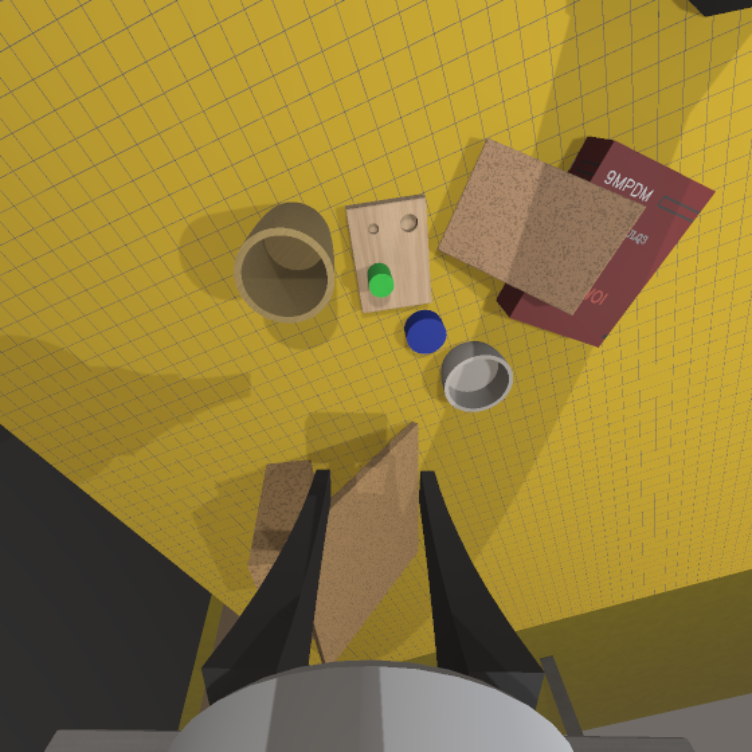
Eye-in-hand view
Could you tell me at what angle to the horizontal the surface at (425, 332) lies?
Approx. 0°

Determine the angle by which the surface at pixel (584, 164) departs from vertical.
Approx. 0°

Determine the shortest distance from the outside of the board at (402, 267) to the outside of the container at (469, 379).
Approx. 0.043 m

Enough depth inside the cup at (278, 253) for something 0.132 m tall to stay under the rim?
No

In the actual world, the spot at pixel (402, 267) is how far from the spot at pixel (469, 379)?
Approx. 0.105 m

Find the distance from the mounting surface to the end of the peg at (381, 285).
Approx. 0.018 m

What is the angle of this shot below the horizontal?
Approx. 56°

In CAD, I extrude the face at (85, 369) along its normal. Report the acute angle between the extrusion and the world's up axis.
Approx. 0°

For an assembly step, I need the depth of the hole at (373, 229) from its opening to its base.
Approx. 0.004 m

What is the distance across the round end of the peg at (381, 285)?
Approx. 0.014 m

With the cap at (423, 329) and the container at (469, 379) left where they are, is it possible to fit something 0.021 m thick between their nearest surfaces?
No

